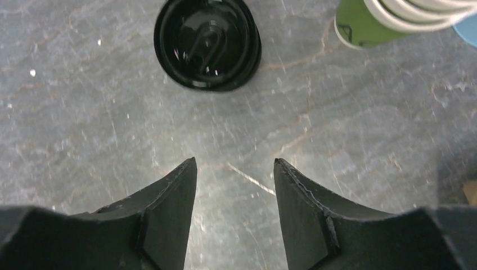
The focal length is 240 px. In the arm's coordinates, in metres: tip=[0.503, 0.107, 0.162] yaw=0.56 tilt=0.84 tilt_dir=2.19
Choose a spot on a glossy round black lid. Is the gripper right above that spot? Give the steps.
Glossy round black lid: at (207, 45)
Going straight down, the gripper lands at: (244, 143)
Offset right in the image ≈ -0.032 m
Offset up in the image ≈ 0.099 m
Image right, in the arm's axes = (cos(yaw), sin(yaw)) = (cos(0.56), sin(0.56)) = (0.847, 0.531)
Image up, in the arm's axes = (-sin(yaw), cos(yaw)) = (-0.531, 0.847)
Move = offset right × image right + offset up × image up = -0.032 × (0.847, 0.531) + 0.099 × (-0.531, 0.847) = (-0.080, 0.067) m
New position = tip + move = (0.503, 0.107) + (-0.080, 0.067) = (0.423, 0.174) m
Length of the move = √((-0.080)² + 0.067²) = 0.104 m
Lined up (within 0.02 m)? 0.104 ≥ 0.02, so no
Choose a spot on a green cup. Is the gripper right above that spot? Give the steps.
Green cup: at (361, 32)
Going straight down, the gripper lands at: (244, 143)
Offset right in the image ≈ 0.111 m
Offset up in the image ≈ 0.109 m
Image right, in the arm's axes = (cos(yaw), sin(yaw)) = (cos(0.56), sin(0.56)) = (0.847, 0.531)
Image up, in the arm's axes = (-sin(yaw), cos(yaw)) = (-0.531, 0.847)
Move = offset right × image right + offset up × image up = 0.111 × (0.847, 0.531) + 0.109 × (-0.531, 0.847) = (0.036, 0.151) m
New position = tip + move = (0.503, 0.107) + (0.036, 0.151) = (0.539, 0.258) m
Length of the move = √(0.036² + 0.151²) = 0.155 m
Lined up (within 0.02 m)? 0.155 ≥ 0.02, so no
